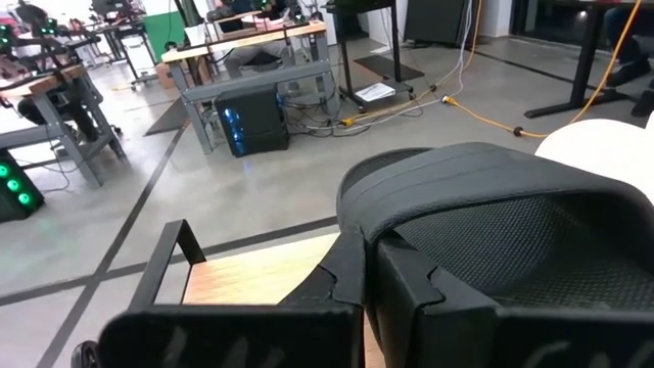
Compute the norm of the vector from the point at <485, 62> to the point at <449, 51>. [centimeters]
80

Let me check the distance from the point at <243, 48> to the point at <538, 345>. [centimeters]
339

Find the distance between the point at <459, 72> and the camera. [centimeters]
359

